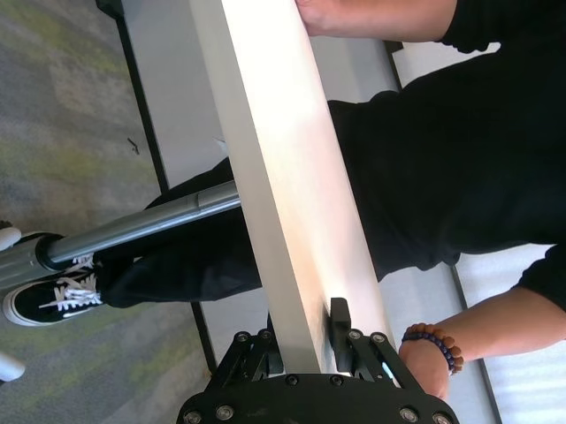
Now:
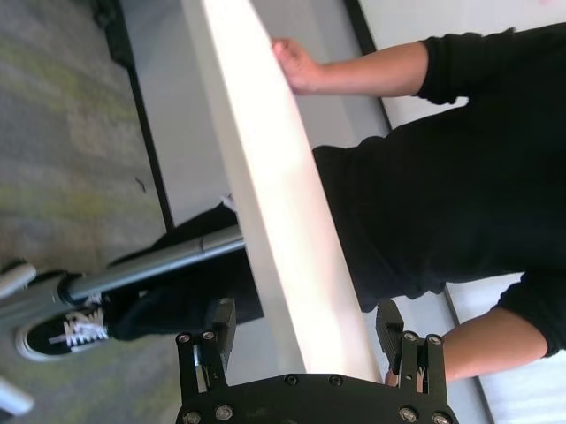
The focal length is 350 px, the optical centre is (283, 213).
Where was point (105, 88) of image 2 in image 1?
[92, 39]
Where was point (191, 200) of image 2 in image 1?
[187, 163]
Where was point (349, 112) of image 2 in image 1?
[356, 69]
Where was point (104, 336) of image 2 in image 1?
[98, 301]
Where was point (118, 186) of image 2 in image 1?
[108, 147]
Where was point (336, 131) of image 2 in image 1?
[341, 90]
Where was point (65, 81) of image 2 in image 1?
[46, 28]
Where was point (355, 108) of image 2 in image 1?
[362, 65]
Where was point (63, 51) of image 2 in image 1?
out of view
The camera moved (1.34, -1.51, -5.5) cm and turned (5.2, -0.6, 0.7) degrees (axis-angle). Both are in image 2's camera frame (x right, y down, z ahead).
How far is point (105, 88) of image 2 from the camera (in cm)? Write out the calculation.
Same point in image 1: (92, 39)
Lens distortion: small
With the camera's turn undone = (92, 39) rotated by (-5.2, 0.6, -0.7) degrees = (102, 80)
Shift in y = 80 - 88 = -8 px, too small to triangulate
Estimated depth ~ 139.9 cm
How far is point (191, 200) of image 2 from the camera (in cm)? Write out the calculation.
Same point in image 1: (187, 163)
Lens distortion: small
With the camera's turn undone = (187, 163) rotated by (-5.2, 0.6, -0.7) degrees = (191, 196)
Shift in y = 196 - 200 = -4 px, too small to triangulate
Estimated depth ~ 150.3 cm
